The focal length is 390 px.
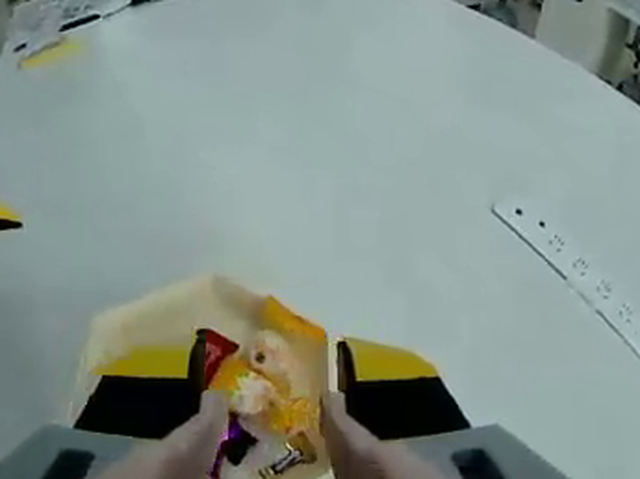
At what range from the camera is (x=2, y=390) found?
0.255 meters

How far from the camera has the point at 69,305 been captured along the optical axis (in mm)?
323

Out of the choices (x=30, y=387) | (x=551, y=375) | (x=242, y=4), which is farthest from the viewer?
(x=242, y=4)

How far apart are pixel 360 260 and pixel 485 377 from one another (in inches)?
6.52

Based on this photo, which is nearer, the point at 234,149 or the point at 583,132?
the point at 234,149

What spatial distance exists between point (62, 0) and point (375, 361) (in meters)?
1.262

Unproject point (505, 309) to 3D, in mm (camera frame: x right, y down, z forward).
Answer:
(182, 74, 352)

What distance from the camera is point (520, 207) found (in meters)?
0.436

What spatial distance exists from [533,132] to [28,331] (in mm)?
705

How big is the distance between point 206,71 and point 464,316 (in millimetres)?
545

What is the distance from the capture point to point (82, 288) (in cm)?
33.6

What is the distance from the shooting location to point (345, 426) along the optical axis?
81 mm

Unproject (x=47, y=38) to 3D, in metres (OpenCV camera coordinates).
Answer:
(-0.671, -0.474, 0.696)

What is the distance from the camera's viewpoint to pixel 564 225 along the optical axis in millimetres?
419

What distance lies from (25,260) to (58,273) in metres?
0.054

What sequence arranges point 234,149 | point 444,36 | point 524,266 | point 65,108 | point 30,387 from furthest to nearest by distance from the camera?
1. point 444,36
2. point 65,108
3. point 234,149
4. point 524,266
5. point 30,387

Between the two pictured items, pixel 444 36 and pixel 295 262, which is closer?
pixel 295 262

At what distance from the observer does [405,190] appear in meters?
0.445

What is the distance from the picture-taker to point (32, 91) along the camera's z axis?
0.557 metres

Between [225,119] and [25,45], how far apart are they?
0.712 m

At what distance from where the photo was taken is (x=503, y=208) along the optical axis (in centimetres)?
43.2

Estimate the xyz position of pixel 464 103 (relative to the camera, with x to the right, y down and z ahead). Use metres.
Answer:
(0.237, -0.208, 0.571)

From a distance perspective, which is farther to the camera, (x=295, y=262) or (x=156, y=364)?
(x=295, y=262)
